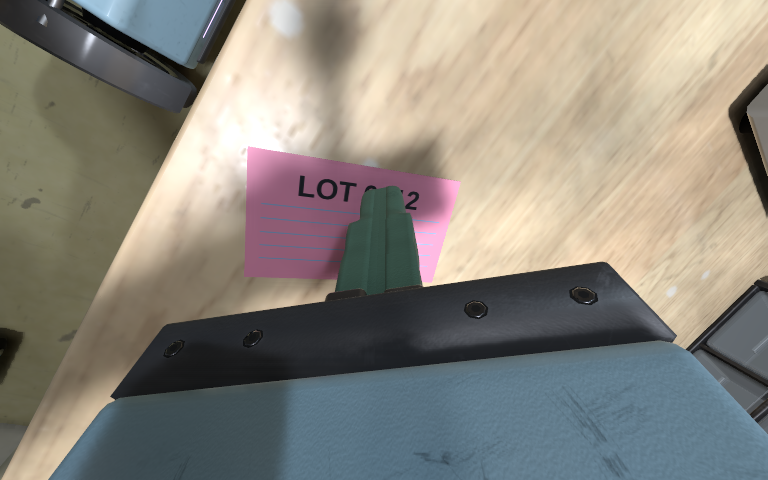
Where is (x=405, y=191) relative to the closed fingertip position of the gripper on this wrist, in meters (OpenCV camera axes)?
(0.013, -0.011, 0.026)

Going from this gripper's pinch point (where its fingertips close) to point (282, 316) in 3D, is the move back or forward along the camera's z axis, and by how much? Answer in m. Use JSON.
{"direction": "back", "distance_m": 0.083}

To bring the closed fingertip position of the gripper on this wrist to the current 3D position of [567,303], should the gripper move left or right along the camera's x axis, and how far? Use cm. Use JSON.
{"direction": "right", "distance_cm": 3.5}

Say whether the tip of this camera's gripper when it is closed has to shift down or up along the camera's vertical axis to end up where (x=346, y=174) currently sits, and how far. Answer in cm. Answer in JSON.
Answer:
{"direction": "up", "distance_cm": 1.9}

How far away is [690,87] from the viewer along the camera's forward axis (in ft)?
0.679

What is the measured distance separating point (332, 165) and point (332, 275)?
7.1cm

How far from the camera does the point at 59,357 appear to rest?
39.93 inches

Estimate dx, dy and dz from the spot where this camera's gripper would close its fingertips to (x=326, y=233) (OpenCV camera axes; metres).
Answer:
(-0.036, 0.015, 0.022)

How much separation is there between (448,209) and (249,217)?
123 mm

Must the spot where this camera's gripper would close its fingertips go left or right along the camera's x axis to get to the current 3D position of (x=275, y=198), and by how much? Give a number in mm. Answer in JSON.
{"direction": "left", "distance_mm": 61}

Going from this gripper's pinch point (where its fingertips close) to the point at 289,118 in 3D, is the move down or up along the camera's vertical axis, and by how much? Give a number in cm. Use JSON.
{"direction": "up", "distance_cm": 4.3}

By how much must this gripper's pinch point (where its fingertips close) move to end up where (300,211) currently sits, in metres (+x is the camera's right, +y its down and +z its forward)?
(-0.049, 0.003, 0.013)

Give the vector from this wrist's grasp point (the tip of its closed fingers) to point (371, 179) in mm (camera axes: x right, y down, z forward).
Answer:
(-8, -17, 17)

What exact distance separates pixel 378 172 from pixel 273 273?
0.089m

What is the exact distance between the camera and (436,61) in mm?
154

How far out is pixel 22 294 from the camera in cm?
90.8

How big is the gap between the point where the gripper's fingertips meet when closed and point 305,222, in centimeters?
5.0

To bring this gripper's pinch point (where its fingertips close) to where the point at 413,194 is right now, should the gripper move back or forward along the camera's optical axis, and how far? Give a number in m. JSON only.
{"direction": "forward", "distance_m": 0.028}

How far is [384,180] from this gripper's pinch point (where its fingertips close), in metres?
0.026

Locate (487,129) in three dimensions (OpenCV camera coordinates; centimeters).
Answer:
(6.5, -6.9, 17.7)
